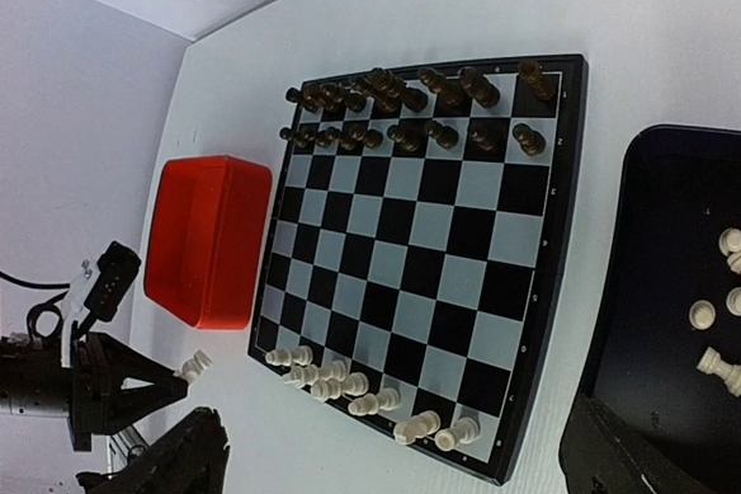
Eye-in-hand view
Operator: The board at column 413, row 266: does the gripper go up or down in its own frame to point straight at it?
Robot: down
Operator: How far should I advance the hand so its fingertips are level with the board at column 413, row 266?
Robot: 19.7 cm
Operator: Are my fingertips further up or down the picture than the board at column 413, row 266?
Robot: down
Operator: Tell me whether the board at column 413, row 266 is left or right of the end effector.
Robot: right
